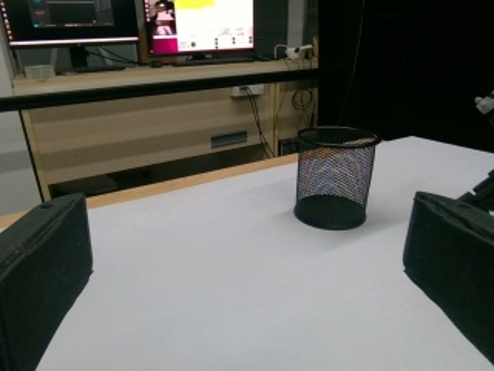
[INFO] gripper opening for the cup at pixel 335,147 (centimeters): 7.4
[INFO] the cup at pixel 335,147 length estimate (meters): 0.123
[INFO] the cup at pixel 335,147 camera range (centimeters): 33.5
